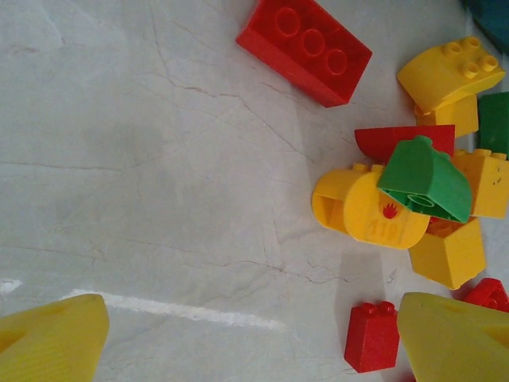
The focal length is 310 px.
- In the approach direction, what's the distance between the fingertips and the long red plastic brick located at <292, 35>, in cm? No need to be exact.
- approximately 10 cm
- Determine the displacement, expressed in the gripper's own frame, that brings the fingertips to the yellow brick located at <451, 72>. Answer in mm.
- right 117 mm, up 56 mm, forward 125 mm
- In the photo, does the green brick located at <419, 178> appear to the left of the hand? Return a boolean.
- false
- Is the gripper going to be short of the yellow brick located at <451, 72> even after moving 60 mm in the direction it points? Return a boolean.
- true
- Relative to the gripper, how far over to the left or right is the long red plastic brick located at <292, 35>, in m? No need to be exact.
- right 0.02 m
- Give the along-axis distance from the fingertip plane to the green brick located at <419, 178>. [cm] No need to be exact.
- approximately 6 cm
